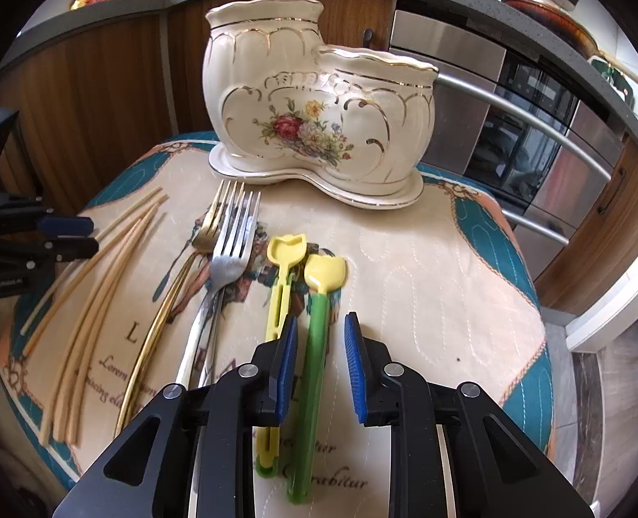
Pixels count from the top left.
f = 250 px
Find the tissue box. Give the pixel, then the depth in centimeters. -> tissue box not found
Depth reading at the green-handled utensil, in centimeters? -> 12.7 cm
Estimate the distance from the camera to the white floral ceramic holder at (314, 111). I need it in centimeters. -> 13.6 cm
distance camera the yellow utensil at (280, 276)
I need it in centimeters. -> 14.3 cm
